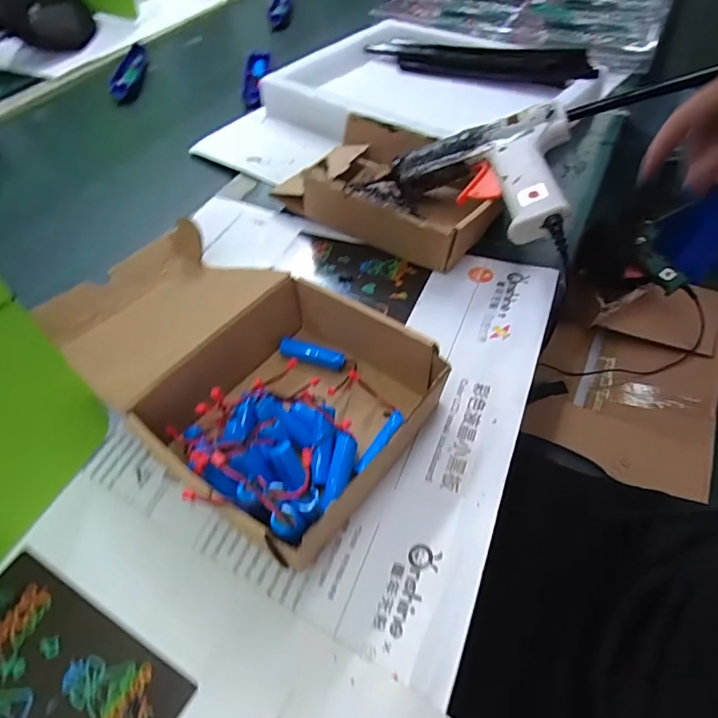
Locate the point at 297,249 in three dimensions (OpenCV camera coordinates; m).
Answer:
(-0.064, -0.113, 0.532)

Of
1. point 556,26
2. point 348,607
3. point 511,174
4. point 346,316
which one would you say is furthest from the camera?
point 556,26

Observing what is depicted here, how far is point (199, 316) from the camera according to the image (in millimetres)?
406

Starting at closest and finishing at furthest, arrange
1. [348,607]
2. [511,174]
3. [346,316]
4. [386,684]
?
[386,684], [348,607], [346,316], [511,174]

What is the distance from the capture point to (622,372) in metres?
0.891

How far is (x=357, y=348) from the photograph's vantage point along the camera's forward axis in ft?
1.312

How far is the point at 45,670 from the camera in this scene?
0.274m

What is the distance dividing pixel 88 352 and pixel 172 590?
7.60 inches

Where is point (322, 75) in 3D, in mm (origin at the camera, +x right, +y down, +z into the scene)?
(-48, -374, 676)

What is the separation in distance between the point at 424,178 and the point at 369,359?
0.212m

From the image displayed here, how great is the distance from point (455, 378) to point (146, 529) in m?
0.237

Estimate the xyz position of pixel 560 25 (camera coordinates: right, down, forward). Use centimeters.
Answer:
(29.7, -49.2, 75.7)

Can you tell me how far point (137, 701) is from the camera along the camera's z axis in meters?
0.264

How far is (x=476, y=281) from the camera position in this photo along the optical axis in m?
0.462

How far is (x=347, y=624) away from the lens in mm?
284

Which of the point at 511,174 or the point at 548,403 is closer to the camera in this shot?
the point at 511,174

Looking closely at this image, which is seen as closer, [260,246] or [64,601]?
[64,601]

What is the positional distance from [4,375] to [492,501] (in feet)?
1.213

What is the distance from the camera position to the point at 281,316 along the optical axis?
40.9 centimetres

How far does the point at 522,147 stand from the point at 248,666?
0.443 metres

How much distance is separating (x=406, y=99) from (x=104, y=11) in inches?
23.08

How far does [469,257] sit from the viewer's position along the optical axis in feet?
1.576

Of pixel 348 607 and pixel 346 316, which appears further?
pixel 346 316
